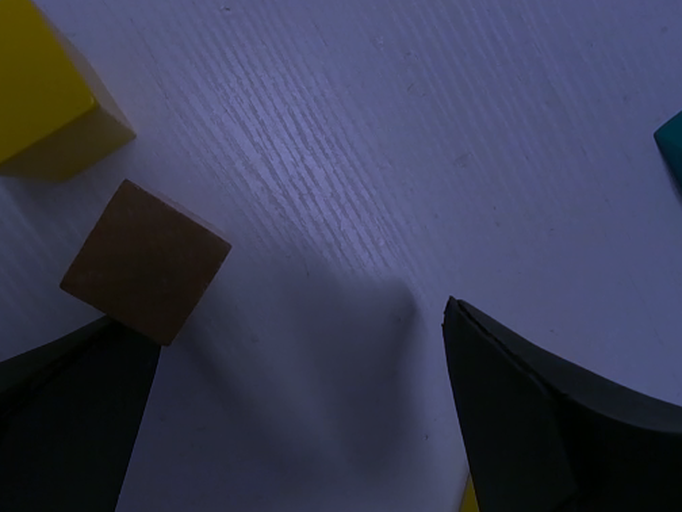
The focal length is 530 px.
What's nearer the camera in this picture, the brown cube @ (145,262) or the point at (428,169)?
the brown cube @ (145,262)
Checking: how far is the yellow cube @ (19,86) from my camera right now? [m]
0.092 m
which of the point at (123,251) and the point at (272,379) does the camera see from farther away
the point at (272,379)
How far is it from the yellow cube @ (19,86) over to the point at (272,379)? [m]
0.103 m
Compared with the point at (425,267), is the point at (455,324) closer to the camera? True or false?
true
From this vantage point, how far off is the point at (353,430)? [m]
0.168 m
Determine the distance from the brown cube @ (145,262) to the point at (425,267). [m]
0.094 m
